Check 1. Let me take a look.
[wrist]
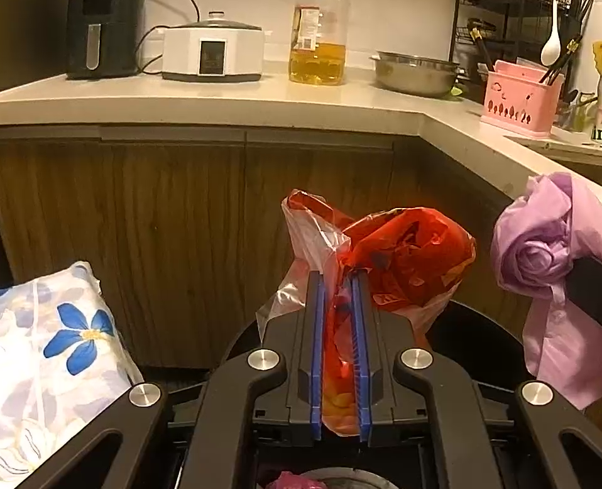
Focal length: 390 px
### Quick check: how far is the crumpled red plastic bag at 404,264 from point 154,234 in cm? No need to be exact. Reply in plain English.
It comes to 73 centimeters.

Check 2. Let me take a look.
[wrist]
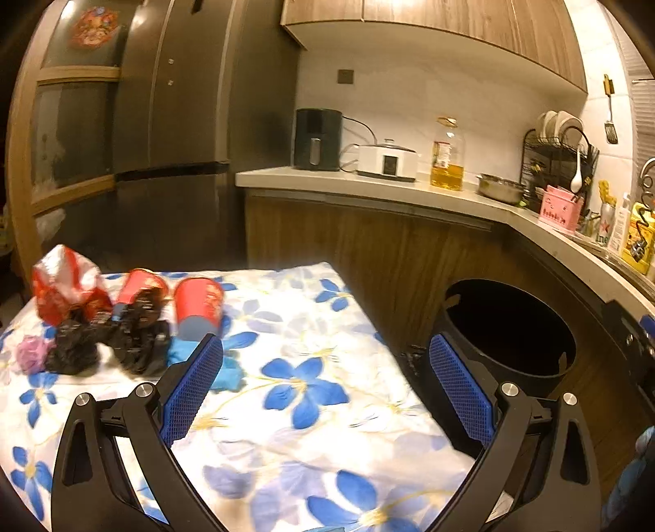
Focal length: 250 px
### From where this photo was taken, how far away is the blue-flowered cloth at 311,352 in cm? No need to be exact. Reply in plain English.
31 centimeters or so.

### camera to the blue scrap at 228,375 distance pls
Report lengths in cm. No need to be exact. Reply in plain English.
It's roughly 22 centimeters from the lens.

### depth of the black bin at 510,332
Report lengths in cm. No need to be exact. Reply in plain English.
35 centimeters from the camera.

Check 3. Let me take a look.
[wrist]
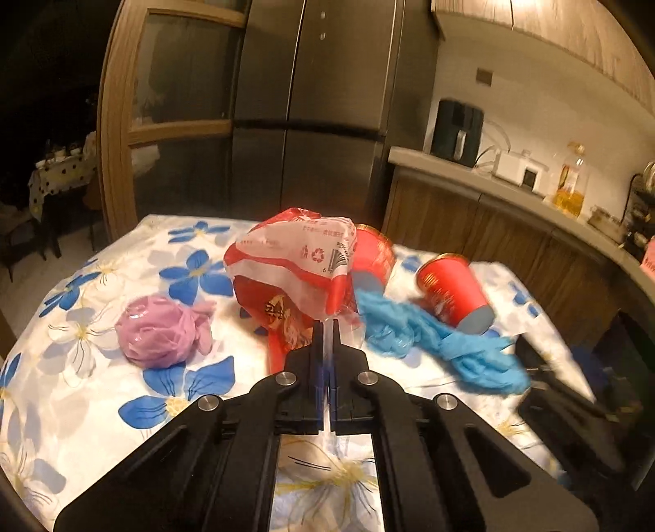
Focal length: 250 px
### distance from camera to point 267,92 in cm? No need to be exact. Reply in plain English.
Close to 80 centimeters.

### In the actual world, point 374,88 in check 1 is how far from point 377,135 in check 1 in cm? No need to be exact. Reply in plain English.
Roughly 35 centimeters.

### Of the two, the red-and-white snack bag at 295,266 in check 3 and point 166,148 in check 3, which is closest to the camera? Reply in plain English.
The closer one is the red-and-white snack bag at 295,266 in check 3.

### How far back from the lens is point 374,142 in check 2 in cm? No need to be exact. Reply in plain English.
Estimated at 117 centimeters.

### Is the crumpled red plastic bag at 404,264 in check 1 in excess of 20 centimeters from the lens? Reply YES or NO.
NO.

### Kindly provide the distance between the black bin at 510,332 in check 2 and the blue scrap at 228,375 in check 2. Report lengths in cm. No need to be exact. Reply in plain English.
Somewhere around 44 centimeters.

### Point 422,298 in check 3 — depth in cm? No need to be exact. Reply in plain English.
Maybe 29 centimeters.

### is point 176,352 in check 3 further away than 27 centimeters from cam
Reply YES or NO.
NO.

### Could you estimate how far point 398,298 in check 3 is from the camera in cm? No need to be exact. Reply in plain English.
Point 398,298 in check 3 sits about 29 centimeters away.

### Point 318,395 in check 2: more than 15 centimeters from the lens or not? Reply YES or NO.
YES.

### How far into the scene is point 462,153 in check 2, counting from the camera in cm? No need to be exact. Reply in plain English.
93 centimeters.

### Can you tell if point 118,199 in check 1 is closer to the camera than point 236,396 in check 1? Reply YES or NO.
NO.

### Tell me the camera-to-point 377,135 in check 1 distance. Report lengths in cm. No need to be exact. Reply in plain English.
72 centimeters from the camera.

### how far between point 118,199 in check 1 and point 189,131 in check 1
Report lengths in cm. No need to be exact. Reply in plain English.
roughly 21 centimeters

